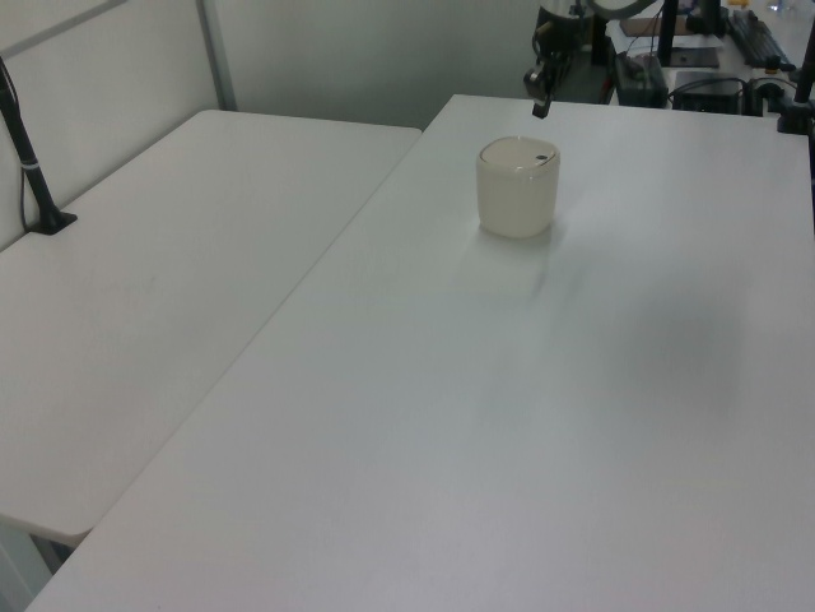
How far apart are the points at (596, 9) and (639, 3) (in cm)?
5.8
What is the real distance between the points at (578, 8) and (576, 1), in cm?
1.0
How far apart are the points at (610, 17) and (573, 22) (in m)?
0.129
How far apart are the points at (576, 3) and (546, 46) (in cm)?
7.8
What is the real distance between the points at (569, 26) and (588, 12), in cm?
3.1
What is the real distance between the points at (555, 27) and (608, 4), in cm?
15.9
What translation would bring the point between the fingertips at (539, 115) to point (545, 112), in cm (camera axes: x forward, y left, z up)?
-1.4, -0.8, 0.1
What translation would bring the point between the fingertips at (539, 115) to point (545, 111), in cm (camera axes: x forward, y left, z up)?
-1.6, -0.7, 0.2
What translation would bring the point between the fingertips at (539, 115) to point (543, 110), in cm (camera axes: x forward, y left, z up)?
-1.8, -0.3, 0.4
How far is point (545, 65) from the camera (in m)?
1.134
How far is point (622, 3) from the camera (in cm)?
93.5
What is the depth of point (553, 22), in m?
1.106
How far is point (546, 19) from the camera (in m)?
1.097
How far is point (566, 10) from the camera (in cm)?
106.8
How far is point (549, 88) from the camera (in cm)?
118.1
